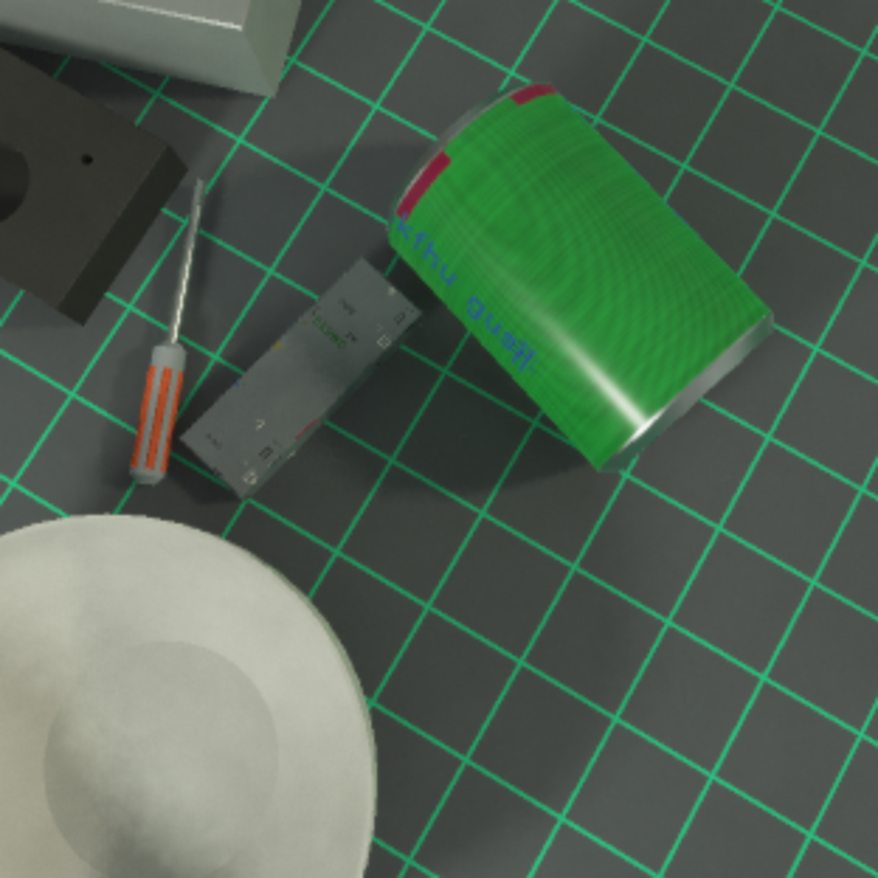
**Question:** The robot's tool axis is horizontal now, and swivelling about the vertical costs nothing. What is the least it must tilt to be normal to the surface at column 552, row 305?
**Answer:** 60 degrees

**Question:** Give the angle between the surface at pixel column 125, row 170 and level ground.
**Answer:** 1 degree

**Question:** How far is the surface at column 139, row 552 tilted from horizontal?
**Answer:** 58 degrees

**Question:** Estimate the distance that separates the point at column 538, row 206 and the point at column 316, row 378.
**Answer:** 4.1 in

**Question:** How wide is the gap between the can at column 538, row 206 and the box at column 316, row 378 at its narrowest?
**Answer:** 0.5 in

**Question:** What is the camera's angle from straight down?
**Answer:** 8 degrees

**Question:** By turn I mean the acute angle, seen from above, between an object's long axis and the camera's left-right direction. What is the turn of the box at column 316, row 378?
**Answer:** 46 degrees

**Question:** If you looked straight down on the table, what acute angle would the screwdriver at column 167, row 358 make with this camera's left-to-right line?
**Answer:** 82 degrees

